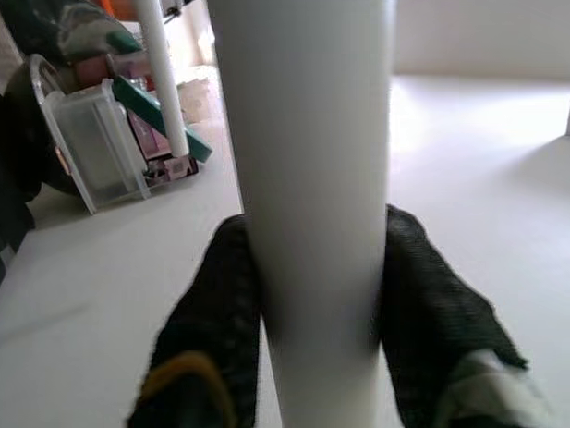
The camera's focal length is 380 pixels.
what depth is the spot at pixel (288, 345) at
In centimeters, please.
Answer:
Close to 8.1 centimeters.
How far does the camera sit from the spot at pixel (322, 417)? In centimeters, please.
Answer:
That's 8.9 centimeters.
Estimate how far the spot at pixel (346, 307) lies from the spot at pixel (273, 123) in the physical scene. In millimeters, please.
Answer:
Around 38 millimeters, point to point.
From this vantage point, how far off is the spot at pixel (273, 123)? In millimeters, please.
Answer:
That's 59 millimeters.
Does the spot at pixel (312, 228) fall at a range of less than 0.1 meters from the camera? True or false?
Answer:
True.
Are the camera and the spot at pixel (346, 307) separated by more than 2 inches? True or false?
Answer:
True.
